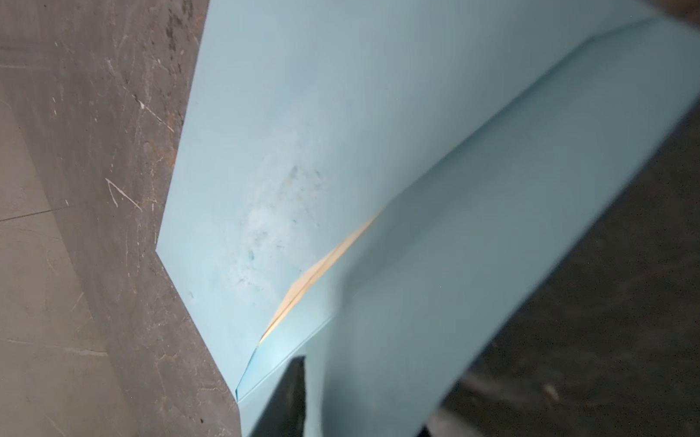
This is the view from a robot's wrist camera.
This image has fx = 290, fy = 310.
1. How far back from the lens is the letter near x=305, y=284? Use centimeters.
11.3
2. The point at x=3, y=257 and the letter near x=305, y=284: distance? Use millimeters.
658
